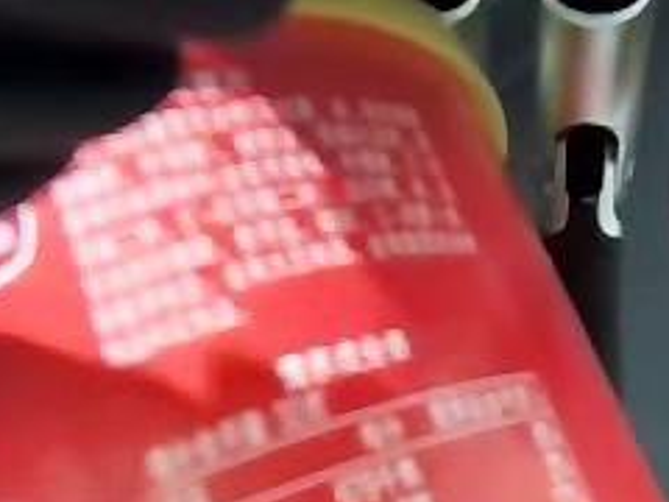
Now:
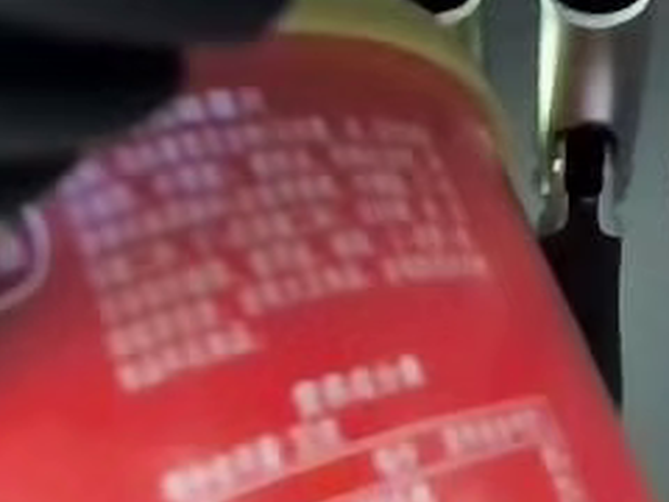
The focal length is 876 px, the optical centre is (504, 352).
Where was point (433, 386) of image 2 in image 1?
moved
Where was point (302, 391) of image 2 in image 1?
moved
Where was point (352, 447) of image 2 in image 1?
moved
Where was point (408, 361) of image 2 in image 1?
moved
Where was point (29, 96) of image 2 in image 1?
on the gripper
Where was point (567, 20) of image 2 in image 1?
on the gripper
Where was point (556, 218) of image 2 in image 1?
on the gripper
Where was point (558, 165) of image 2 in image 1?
on the gripper
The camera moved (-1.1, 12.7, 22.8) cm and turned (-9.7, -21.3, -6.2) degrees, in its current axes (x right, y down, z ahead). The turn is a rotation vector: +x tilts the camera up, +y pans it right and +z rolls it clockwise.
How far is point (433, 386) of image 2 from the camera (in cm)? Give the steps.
In image 1: it moved, so can't triangulate
Estimated depth ≈ 7.2 cm
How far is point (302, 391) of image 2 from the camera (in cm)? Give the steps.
In image 1: it moved, so can't triangulate
Estimated depth ≈ 6.9 cm
